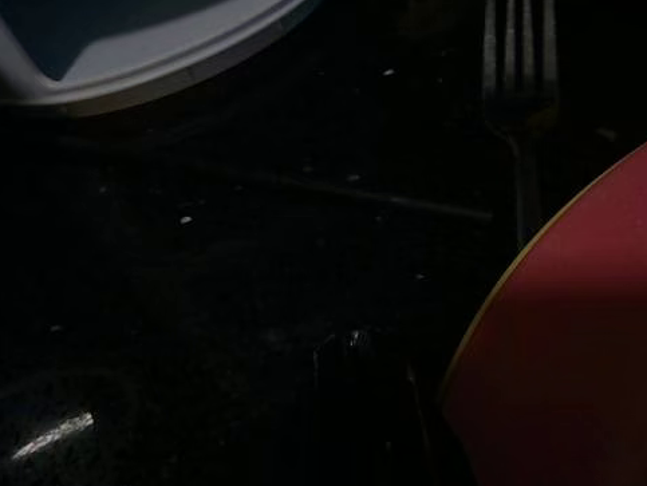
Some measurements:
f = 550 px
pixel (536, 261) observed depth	9.3 cm
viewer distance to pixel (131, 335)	14.6 cm
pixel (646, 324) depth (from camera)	9.7 cm
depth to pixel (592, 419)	9.2 cm
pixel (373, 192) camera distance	16.1 cm
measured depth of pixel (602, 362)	9.4 cm
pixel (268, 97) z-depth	20.3 cm
